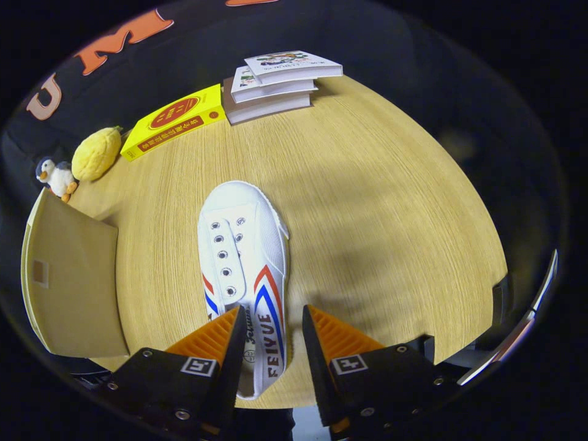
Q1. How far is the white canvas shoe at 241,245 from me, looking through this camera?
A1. 6.6 inches

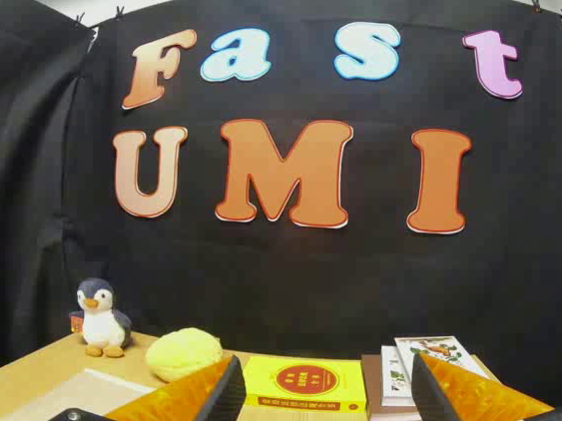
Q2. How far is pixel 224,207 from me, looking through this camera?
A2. 36.2 inches

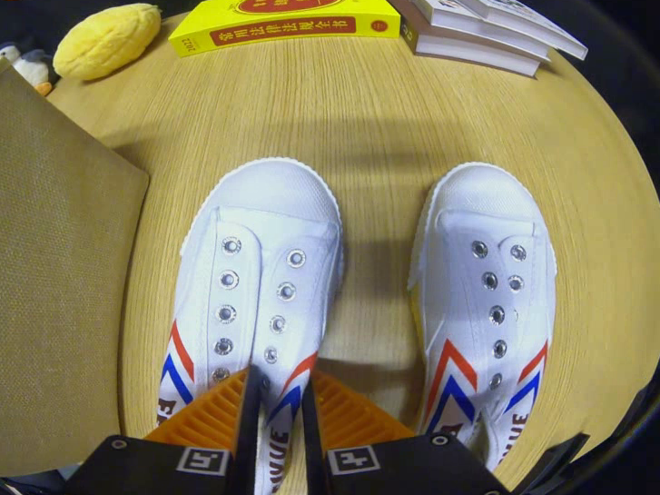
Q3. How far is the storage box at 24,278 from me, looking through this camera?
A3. 3.5 inches

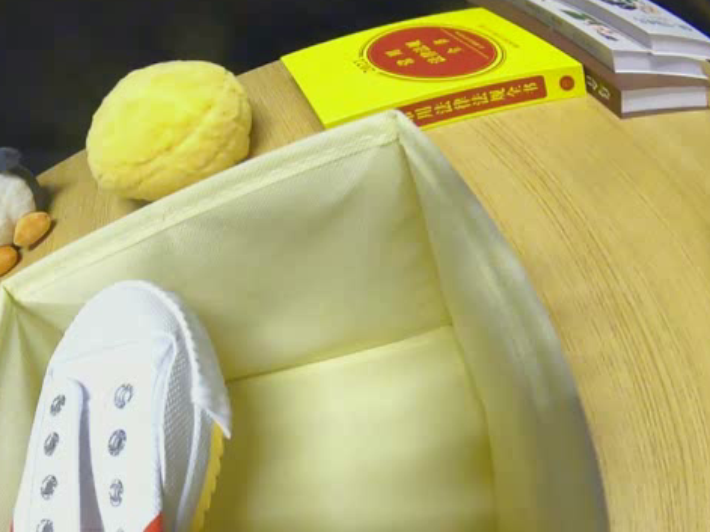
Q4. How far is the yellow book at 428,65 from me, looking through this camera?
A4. 17.3 inches

